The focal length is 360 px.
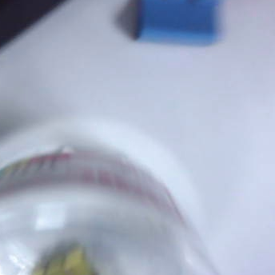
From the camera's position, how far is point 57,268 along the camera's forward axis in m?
0.141

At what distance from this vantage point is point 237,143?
14.1cm

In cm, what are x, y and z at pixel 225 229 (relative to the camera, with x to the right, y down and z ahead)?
(3.5, 3.7, 15.3)

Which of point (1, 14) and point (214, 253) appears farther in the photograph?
point (214, 253)

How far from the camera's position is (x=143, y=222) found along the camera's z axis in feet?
0.468

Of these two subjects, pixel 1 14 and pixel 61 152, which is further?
pixel 61 152

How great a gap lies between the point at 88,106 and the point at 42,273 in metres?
0.071

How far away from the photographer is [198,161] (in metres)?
0.142

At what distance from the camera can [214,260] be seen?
15.7 centimetres

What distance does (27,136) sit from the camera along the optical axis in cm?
13.0

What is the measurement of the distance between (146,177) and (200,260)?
0.044 meters

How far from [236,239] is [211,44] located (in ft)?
0.265

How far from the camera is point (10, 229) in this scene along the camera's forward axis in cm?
13.7

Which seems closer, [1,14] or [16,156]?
[1,14]

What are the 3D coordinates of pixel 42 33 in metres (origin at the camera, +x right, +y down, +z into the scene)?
(-0.032, -0.034, 0.119)

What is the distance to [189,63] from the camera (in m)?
0.129

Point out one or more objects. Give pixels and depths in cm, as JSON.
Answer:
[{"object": "blue clip", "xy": [178, 15], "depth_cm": 11.9}]

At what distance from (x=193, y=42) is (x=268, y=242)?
0.295ft
